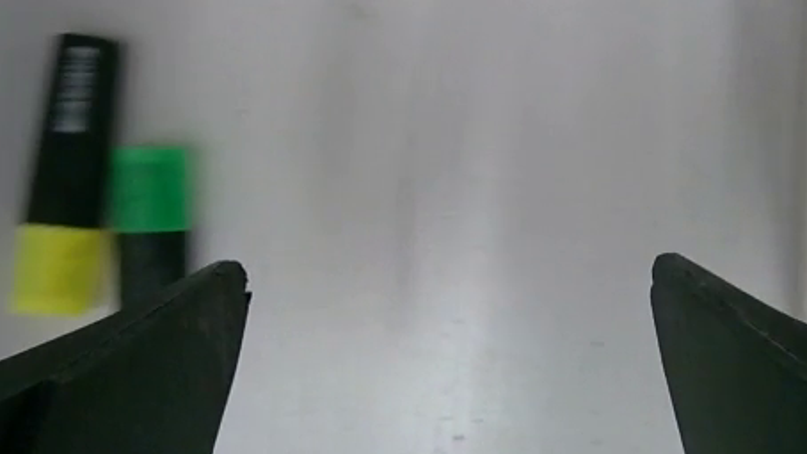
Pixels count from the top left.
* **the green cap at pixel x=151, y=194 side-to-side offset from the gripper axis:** 4 in left
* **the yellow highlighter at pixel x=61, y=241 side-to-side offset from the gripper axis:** 6 in left
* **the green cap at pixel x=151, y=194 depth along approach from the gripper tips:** 3 in
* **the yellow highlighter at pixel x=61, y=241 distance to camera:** 10 in
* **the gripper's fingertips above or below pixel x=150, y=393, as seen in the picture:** above
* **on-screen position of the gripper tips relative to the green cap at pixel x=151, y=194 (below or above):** below
